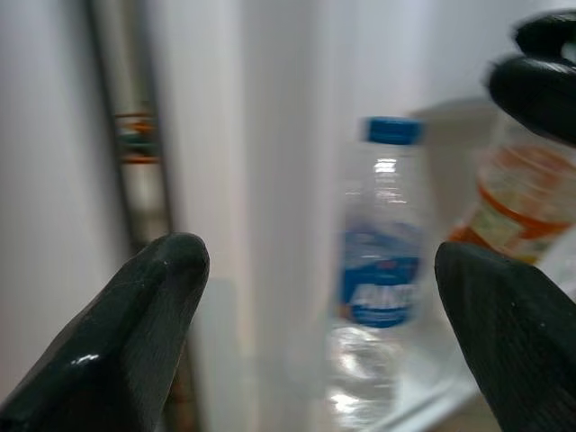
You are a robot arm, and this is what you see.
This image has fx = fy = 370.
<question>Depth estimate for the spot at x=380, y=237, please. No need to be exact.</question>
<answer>Approximately 19 cm</answer>
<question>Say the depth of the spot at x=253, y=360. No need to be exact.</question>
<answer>Approximately 22 cm</answer>
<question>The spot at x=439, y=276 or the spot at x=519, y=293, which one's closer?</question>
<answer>The spot at x=519, y=293</answer>
